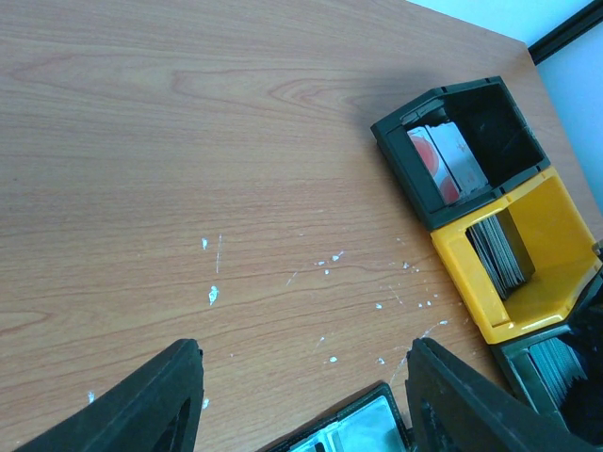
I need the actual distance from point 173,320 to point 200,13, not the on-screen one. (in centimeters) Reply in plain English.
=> Point 200,13 lies at a distance from point 173,320 of about 28.1 cm.
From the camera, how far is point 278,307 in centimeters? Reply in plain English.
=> The scene depth at point 278,307 is 28.5 cm.
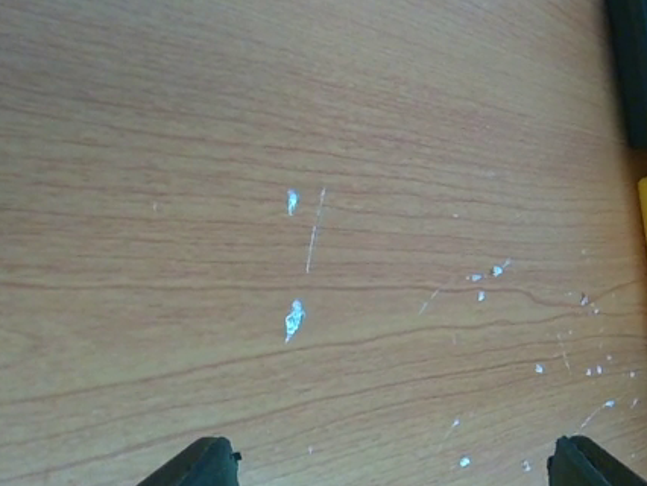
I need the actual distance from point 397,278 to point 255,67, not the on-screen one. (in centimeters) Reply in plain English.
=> Point 255,67 lies at a distance from point 397,278 of about 9.2 cm.
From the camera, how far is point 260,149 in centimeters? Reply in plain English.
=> The scene depth at point 260,149 is 19.1 cm.
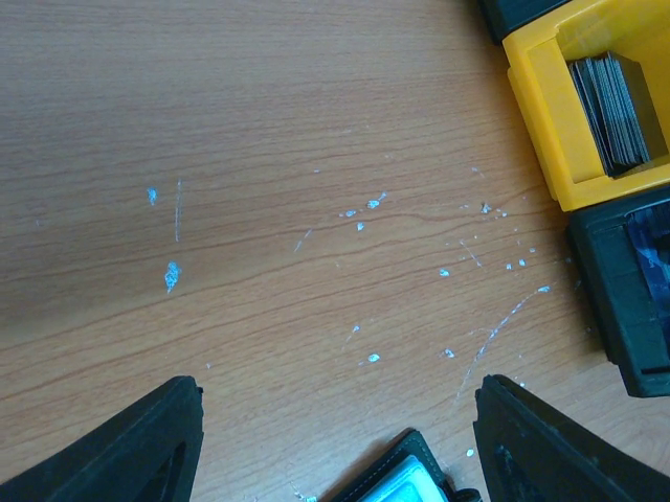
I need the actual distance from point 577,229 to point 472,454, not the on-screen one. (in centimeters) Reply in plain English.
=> Point 472,454 lies at a distance from point 577,229 of about 15.1 cm.
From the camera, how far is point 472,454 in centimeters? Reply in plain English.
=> The scene depth at point 472,454 is 22.8 cm.
